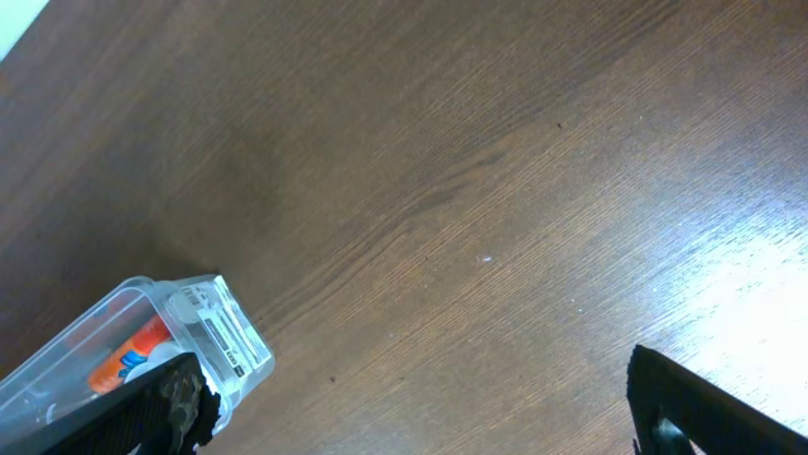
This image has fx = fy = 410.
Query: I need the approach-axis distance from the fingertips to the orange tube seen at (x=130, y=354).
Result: 221 millimeters.
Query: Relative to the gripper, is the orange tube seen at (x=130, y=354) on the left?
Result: Yes.
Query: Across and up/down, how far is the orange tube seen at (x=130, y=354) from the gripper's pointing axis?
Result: Left: 253 millimeters; down: 195 millimeters.
